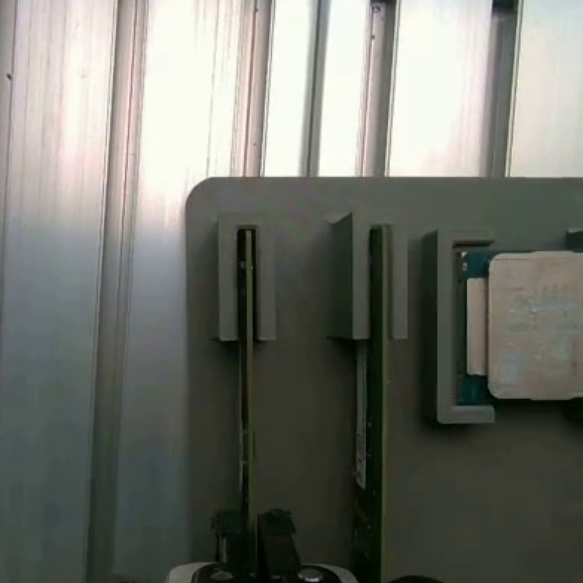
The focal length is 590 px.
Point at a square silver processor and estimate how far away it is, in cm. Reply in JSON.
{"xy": [552, 326], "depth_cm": 17.0}
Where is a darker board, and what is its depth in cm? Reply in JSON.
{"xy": [371, 382], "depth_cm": 16.6}
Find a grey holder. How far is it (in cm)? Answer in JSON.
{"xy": [307, 470], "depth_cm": 18.2}
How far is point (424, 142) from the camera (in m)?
0.188
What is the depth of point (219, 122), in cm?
18.6
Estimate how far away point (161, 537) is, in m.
0.188
